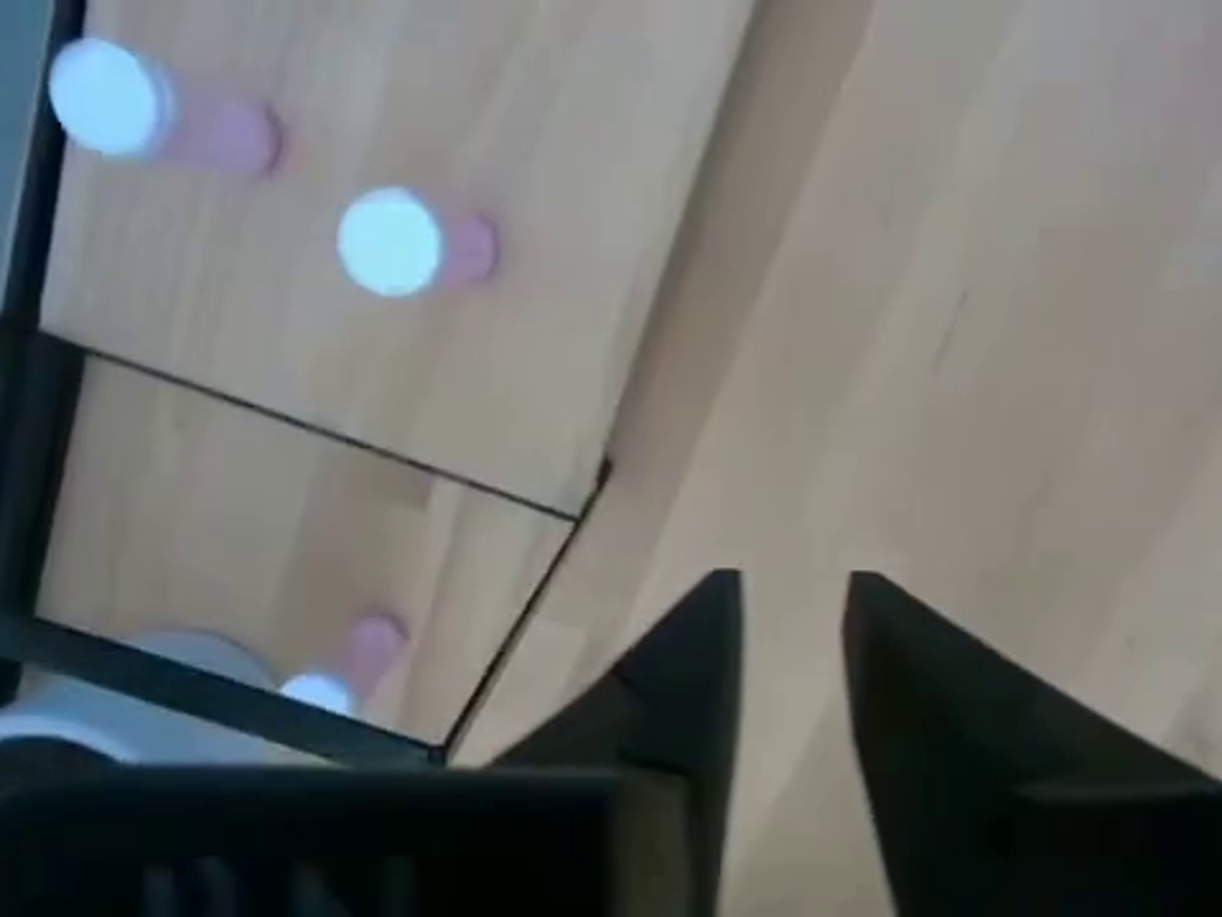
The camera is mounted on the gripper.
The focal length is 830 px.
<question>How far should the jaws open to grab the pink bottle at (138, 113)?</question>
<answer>Roughly 2.4 centimeters.</answer>
